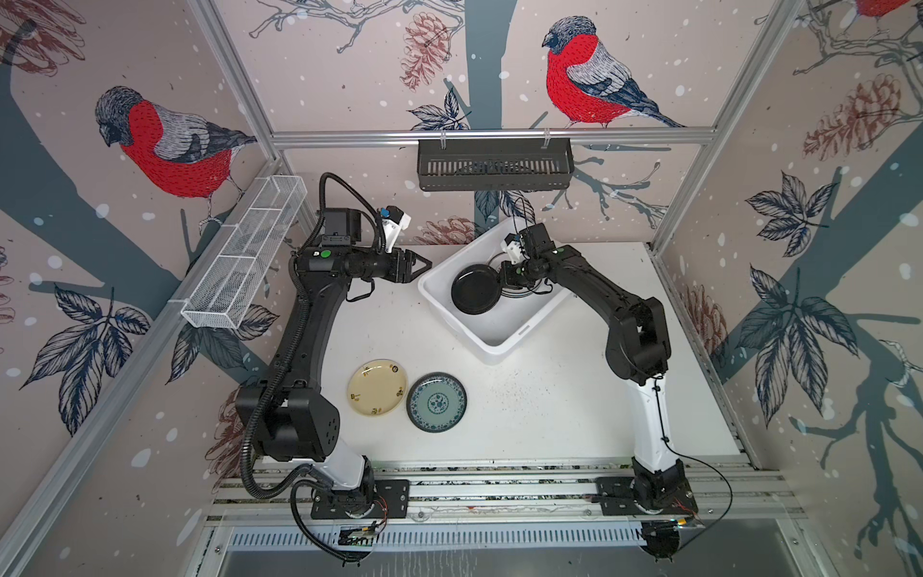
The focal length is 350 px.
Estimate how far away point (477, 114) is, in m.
0.940
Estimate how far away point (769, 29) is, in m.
0.754
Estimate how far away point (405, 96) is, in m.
0.884
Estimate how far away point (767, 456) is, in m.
0.815
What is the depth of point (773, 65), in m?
0.787
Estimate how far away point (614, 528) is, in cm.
71.7
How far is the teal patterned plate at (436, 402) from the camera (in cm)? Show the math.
Edges: (415, 381), (458, 424)
Physical span: about 15.4 cm
Span in pixels = sqrt((458 - 415)^2 + (424 - 381)^2) = 61 px
Distance = focal length * physical span / span in pixels = 350 * 15.4 / 61 = 88.4 cm
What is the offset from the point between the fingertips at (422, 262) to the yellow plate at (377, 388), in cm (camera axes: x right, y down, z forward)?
-13.5, 32.0, 12.7
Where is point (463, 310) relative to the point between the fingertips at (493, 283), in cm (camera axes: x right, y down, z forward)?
-8.5, 7.5, -1.0
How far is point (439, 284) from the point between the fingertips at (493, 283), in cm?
15.4
